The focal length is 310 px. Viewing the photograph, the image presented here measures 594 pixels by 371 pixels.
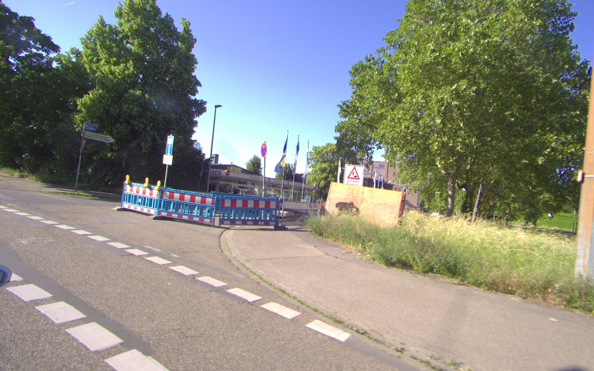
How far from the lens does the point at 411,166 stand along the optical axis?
123ft

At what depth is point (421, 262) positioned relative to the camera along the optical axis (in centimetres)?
657

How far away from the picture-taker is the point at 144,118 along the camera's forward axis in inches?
760

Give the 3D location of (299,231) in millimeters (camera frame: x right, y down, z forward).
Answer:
(27, 1292, 10816)

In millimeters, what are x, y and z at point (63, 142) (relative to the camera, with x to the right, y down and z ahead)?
(-14583, -3054, 18927)

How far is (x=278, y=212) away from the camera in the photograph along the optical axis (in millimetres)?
13192

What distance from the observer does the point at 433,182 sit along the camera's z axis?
4051 cm

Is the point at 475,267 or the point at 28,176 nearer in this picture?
the point at 475,267

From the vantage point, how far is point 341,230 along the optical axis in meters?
9.25

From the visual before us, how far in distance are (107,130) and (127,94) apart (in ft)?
8.15

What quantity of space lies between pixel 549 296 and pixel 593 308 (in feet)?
1.88

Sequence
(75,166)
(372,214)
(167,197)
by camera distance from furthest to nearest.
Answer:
1. (75,166)
2. (372,214)
3. (167,197)

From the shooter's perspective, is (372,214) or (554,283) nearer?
(554,283)

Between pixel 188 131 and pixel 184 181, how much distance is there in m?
3.49

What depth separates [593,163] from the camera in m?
5.64

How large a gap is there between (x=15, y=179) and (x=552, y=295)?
81.9 feet

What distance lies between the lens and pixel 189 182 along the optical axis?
22.2m

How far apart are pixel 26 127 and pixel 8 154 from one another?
2523 mm

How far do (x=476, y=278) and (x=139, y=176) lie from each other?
19277mm

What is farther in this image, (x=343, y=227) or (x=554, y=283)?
(x=343, y=227)

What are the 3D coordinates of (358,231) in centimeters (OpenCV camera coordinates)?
(181, 109, 919)

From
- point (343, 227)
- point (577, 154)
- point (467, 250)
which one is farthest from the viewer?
point (577, 154)

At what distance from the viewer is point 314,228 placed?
10.0 metres
